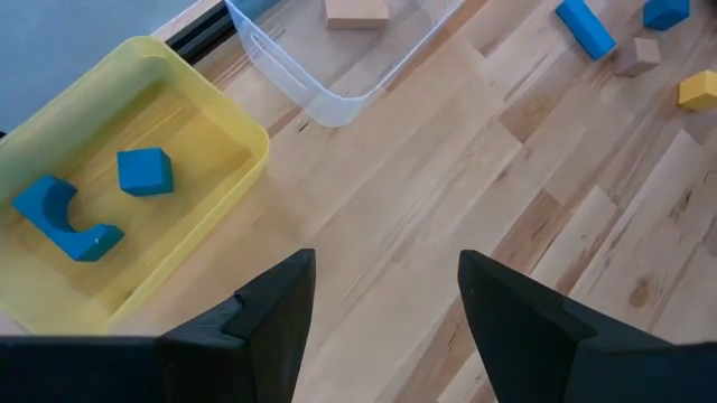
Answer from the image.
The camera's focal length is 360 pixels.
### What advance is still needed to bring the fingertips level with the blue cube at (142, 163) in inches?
About 6.5 in.

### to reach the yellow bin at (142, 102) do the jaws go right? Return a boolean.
false

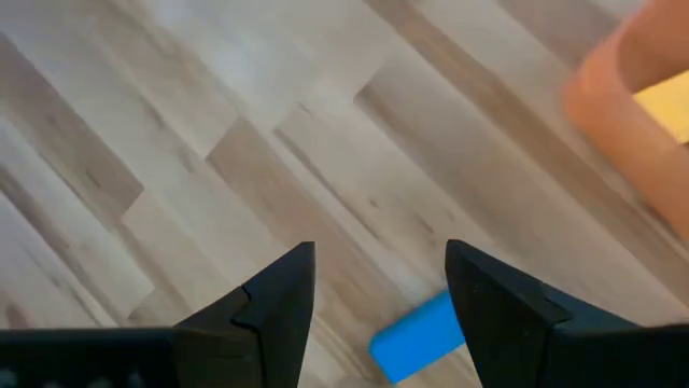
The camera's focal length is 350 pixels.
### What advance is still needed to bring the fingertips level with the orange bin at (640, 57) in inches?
About 3.6 in.

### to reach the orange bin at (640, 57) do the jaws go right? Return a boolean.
true

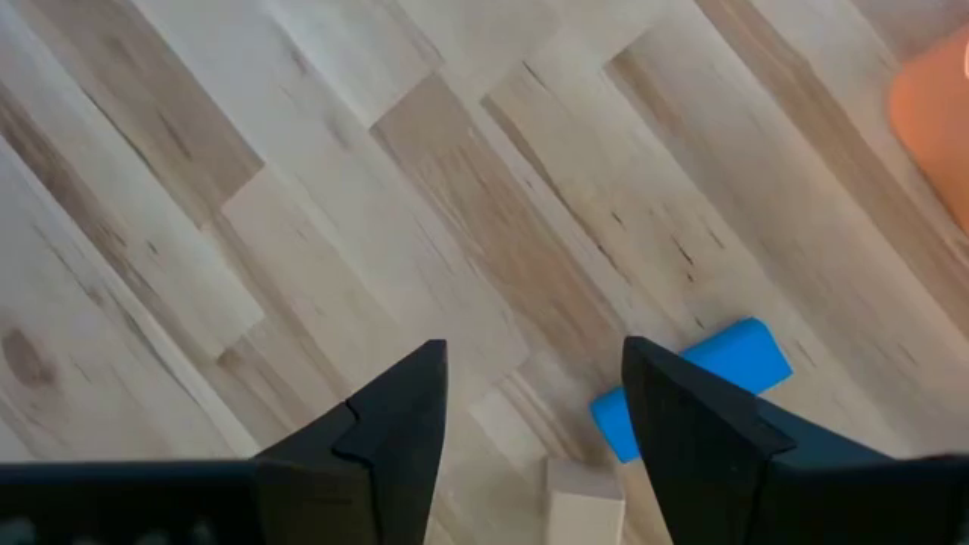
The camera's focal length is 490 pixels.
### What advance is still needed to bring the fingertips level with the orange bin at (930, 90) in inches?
About 3.5 in.

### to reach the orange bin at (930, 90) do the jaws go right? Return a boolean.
true

